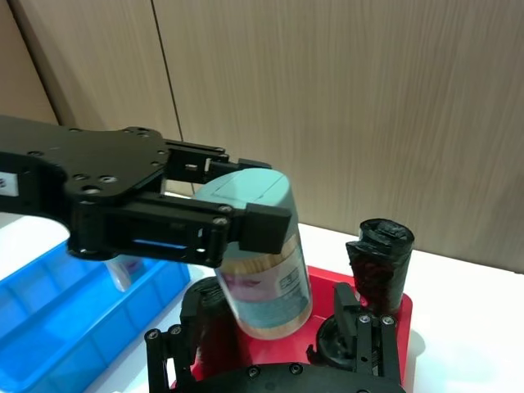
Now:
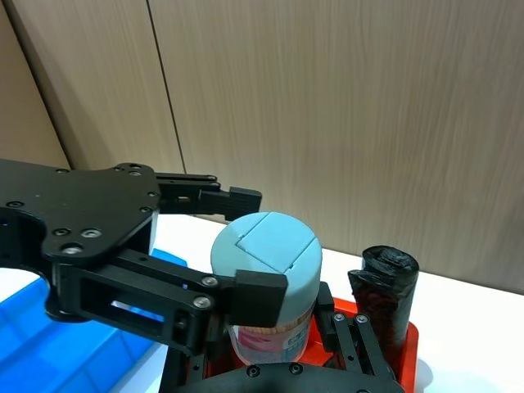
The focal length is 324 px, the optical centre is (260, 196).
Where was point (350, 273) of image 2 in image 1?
[347, 244]
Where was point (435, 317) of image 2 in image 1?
[429, 292]
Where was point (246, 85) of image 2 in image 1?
[247, 64]
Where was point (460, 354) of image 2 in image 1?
[452, 327]
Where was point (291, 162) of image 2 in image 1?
[290, 142]
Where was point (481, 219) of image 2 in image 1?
[476, 198]
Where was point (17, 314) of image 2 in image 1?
[22, 287]
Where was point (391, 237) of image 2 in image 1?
[388, 215]
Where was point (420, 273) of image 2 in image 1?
[415, 251]
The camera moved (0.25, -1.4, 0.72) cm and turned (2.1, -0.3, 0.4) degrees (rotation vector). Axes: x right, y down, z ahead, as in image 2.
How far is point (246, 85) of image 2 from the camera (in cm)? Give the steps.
Match in image 1: (247, 64)
Lens distortion: small
Corrected for the turn = (247, 64) rotated by (-2.1, 0.3, -0.4) degrees = (248, 78)
Shift in y = 78 - 85 = -7 px, too small to triangulate
Estimated depth ~ 48.8 cm
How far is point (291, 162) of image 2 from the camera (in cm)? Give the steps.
Match in image 1: (290, 142)
Lens distortion: small
Corrected for the turn = (290, 142) rotated by (-2.1, 0.3, -0.4) degrees = (291, 154)
Shift in y = 154 - 162 = -8 px, too small to triangulate
Estimated depth ~ 51.3 cm
